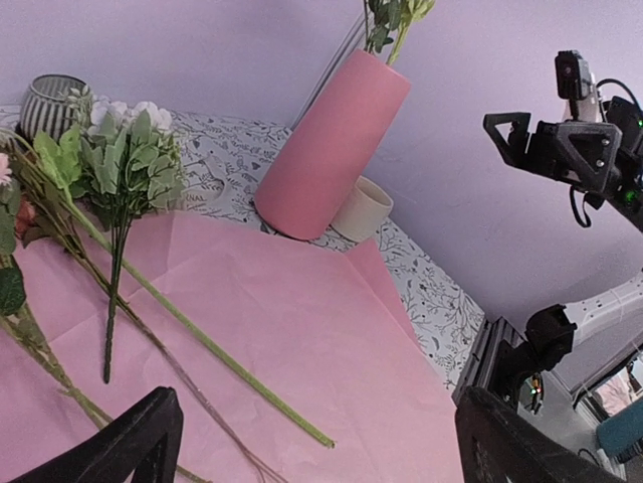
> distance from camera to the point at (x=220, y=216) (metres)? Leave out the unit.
0.451
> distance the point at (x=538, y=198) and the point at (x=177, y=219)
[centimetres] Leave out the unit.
69.0
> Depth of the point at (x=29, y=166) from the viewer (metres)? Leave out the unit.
0.249
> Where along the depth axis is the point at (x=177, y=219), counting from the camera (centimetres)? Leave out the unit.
38.0
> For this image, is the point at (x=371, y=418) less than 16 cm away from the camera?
No
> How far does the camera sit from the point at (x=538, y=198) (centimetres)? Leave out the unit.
63.2
